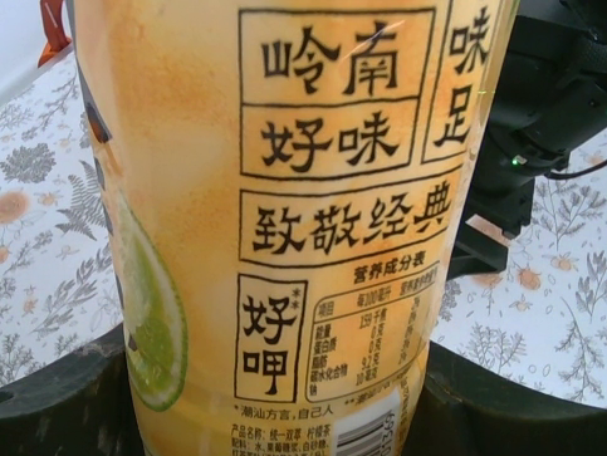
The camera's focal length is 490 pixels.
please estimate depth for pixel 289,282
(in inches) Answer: The scene depth at pixel 289,282 is 2.4 in.
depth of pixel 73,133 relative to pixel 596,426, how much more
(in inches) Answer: The depth of pixel 73,133 minus the depth of pixel 596,426 comes out to 19.7 in.
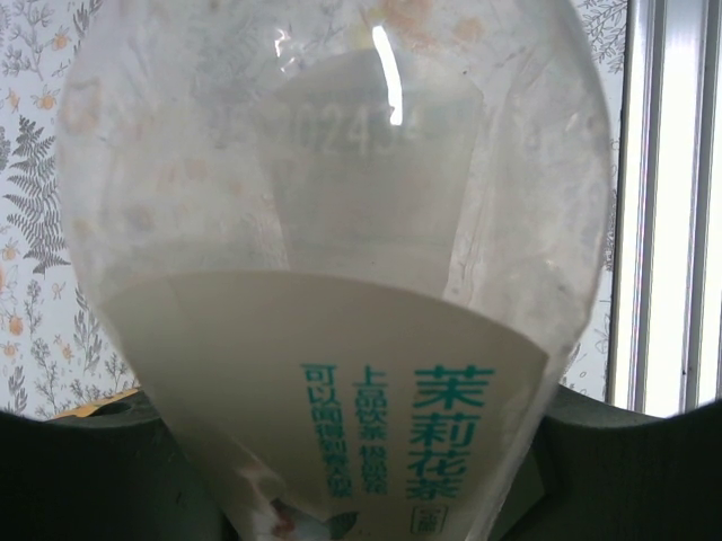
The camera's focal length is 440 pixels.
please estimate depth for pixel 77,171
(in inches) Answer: The scene depth at pixel 77,171 is 15.3 in.
